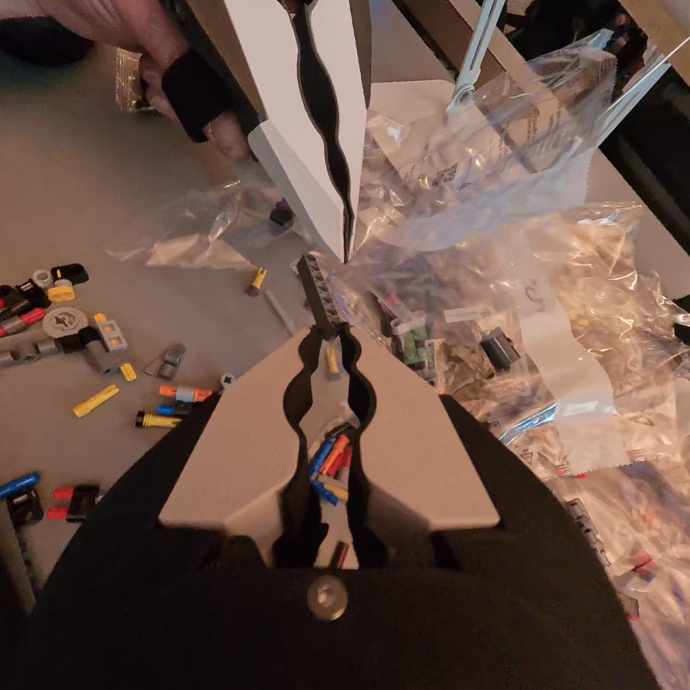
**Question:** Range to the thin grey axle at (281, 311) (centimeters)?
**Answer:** approx. 21.9 cm

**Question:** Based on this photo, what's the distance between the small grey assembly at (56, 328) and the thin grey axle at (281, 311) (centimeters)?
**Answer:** approx. 11.7 cm

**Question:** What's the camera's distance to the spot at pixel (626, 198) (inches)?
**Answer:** approx. 17.8 in

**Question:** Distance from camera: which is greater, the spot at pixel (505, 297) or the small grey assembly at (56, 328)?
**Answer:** the spot at pixel (505, 297)

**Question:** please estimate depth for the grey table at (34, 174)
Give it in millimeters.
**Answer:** approx. 198 mm

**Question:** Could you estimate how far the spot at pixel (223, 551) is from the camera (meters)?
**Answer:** approx. 0.058 m

